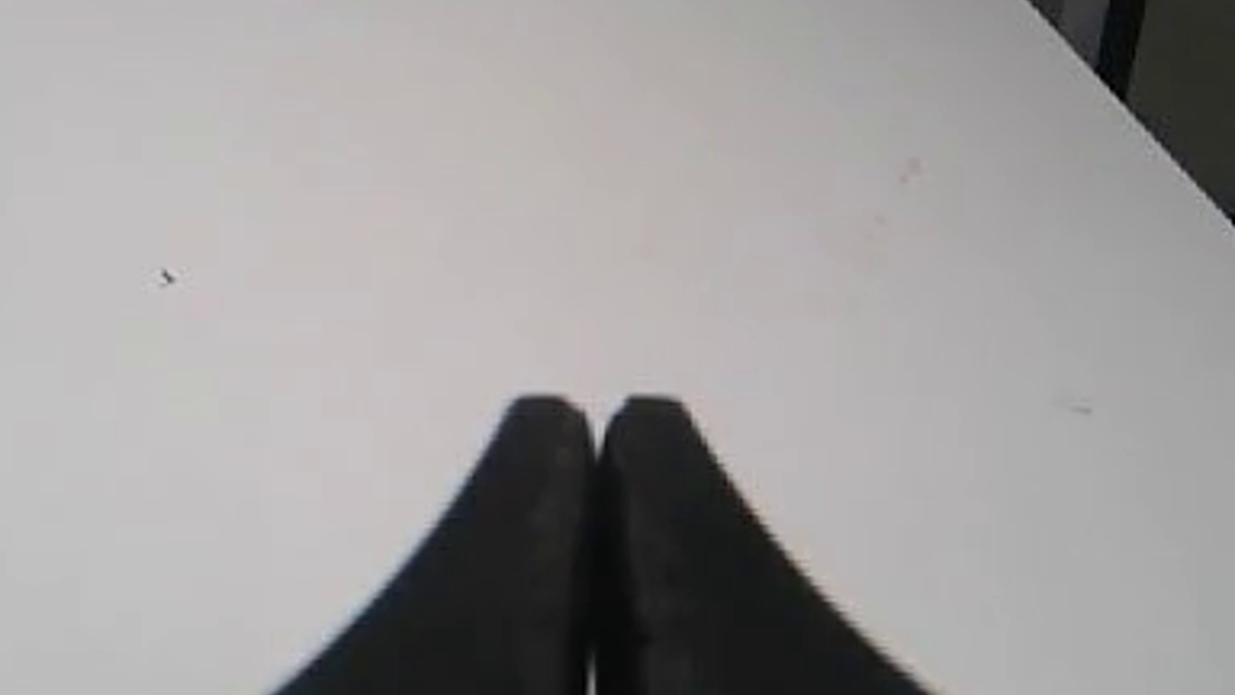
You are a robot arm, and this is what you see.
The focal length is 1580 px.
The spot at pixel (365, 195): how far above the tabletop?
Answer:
0.0 cm
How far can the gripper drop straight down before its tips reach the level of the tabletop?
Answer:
16.3 cm
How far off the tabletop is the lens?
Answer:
25.6 cm
